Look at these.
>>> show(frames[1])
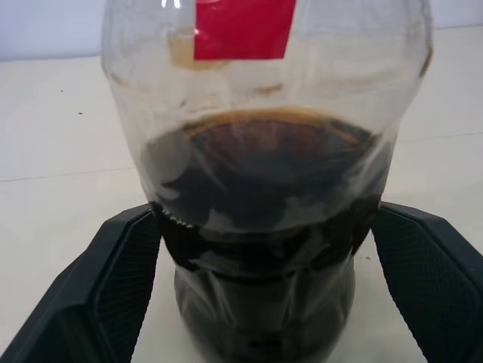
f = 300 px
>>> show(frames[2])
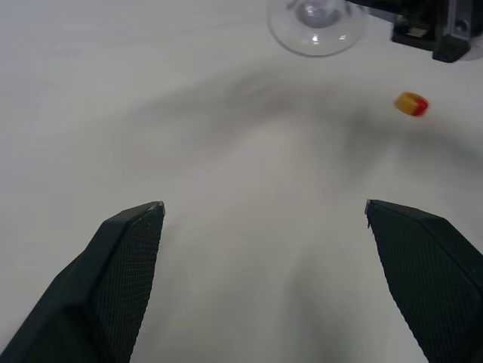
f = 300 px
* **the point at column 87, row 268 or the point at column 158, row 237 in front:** the point at column 87, row 268
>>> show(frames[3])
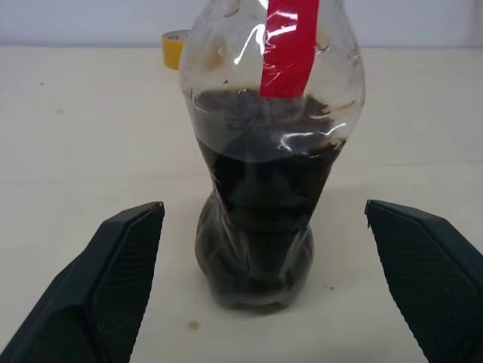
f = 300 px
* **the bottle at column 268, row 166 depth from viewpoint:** 8 centimeters
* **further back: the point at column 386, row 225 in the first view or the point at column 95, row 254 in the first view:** the point at column 386, row 225 in the first view
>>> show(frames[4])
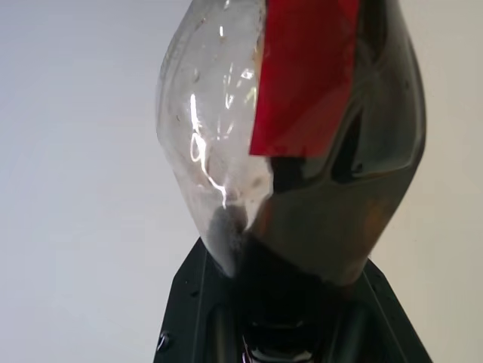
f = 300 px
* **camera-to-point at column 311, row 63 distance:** 6 centimeters
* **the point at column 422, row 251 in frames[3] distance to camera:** 7 centimeters
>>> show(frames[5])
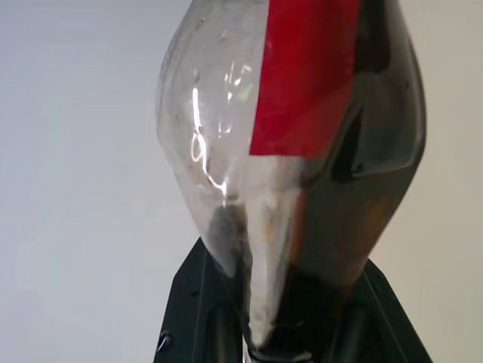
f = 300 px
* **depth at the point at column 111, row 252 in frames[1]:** 7 centimeters
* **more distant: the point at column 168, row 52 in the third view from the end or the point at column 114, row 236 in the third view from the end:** the point at column 168, row 52 in the third view from the end
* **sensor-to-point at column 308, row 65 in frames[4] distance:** 6 centimeters
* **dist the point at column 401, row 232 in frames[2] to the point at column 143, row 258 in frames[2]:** 7 centimeters
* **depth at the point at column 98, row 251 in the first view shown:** 7 centimeters
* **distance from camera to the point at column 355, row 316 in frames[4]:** 7 centimeters
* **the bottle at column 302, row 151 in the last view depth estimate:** 6 centimeters
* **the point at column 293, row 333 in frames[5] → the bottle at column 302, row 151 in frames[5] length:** 4 centimeters
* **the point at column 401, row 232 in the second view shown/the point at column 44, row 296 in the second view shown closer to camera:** the point at column 44, row 296 in the second view shown
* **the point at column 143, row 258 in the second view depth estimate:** 8 centimeters
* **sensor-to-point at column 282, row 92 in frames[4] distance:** 7 centimeters
